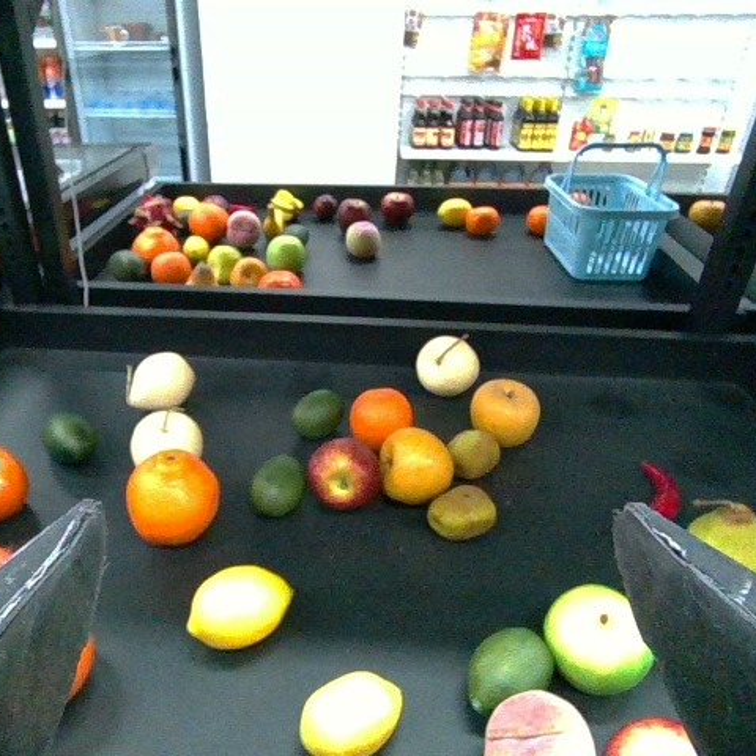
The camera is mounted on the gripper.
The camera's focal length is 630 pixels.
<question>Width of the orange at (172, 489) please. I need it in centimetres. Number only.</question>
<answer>9.4</answer>
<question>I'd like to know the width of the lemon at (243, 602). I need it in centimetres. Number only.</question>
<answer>7.7</answer>
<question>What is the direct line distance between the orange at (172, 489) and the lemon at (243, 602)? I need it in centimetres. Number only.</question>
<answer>14.8</answer>
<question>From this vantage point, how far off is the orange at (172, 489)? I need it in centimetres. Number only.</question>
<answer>63.7</answer>
